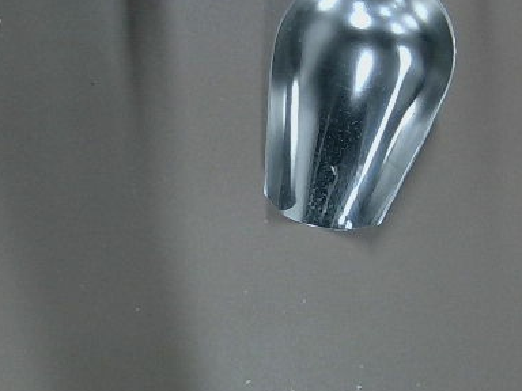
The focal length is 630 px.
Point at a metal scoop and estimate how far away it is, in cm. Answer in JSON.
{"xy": [363, 63], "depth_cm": 34.2}
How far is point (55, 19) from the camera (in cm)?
36.8
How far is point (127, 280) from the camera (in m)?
0.38
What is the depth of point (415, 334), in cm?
38.2
